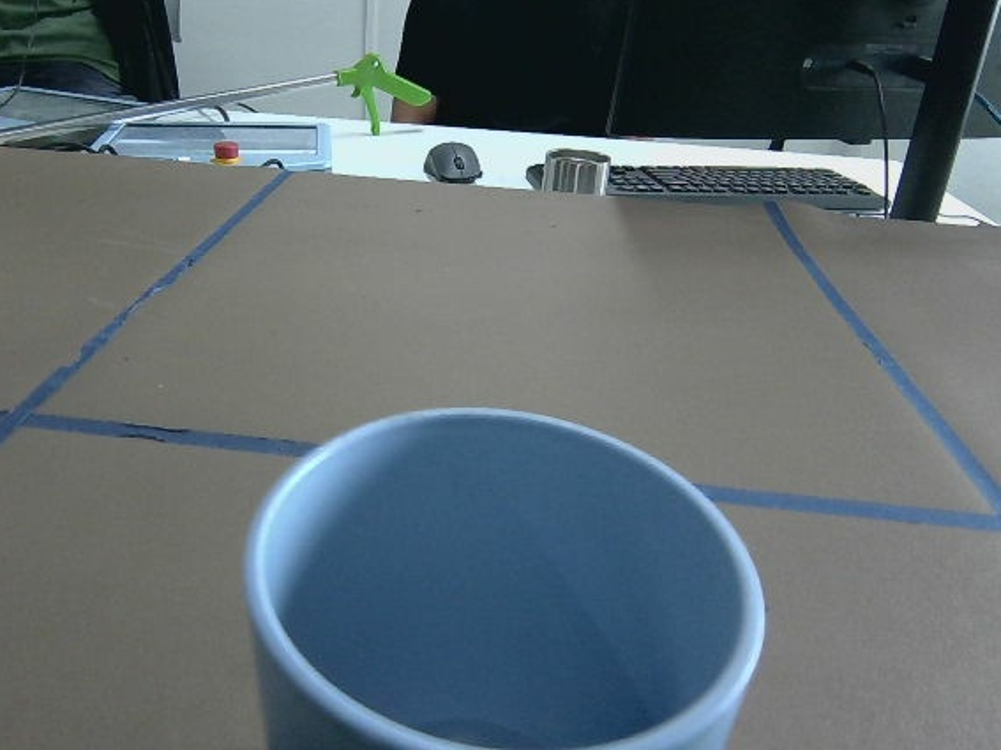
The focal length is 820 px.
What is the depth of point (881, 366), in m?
0.432
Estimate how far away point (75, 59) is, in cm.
157.8
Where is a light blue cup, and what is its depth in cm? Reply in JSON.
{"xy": [477, 577], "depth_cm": 17.5}
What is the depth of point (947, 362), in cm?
43.6
